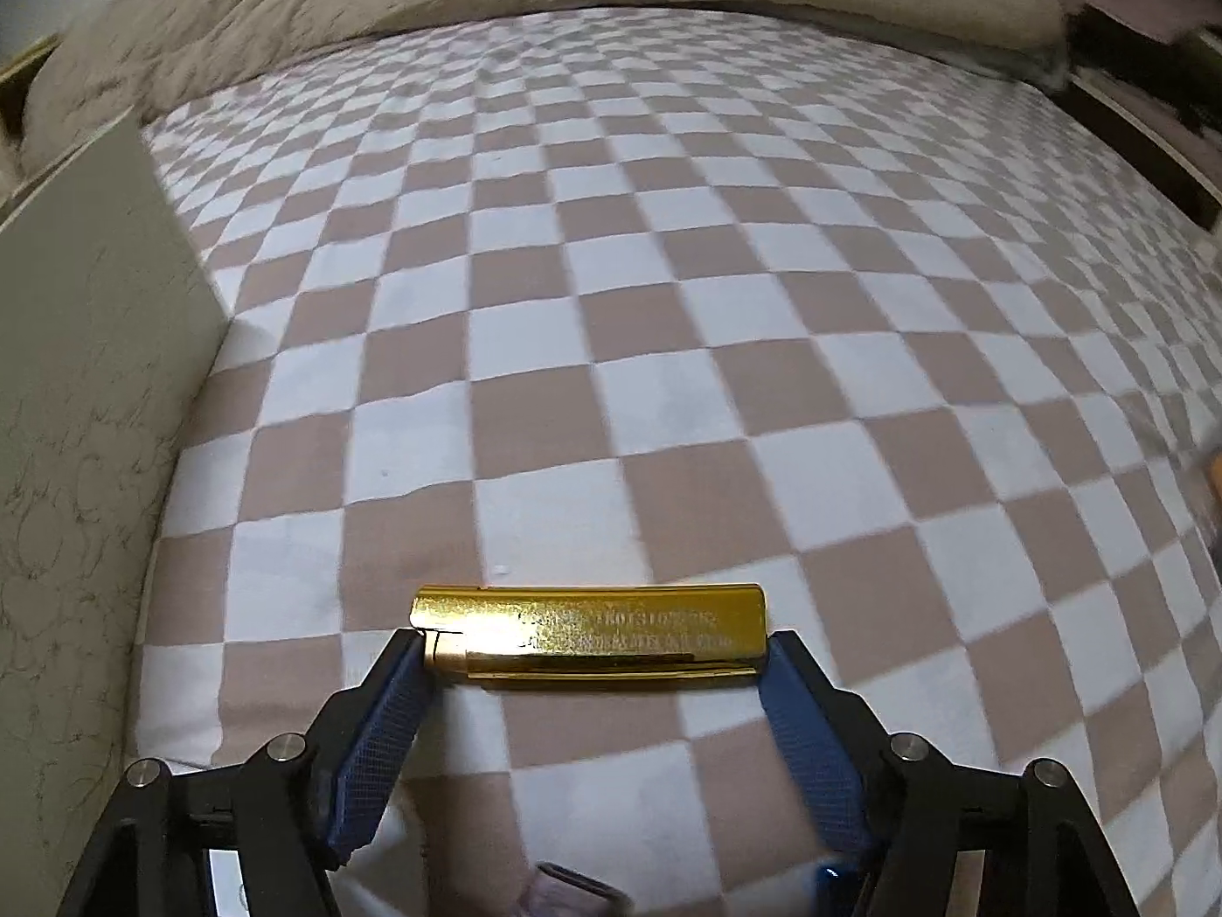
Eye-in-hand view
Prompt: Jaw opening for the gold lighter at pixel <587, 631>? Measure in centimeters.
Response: About 2.3 centimetres

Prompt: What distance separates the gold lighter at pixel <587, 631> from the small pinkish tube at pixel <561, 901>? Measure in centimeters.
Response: About 6.5 centimetres

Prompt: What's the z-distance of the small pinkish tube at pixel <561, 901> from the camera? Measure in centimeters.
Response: About 9.7 centimetres

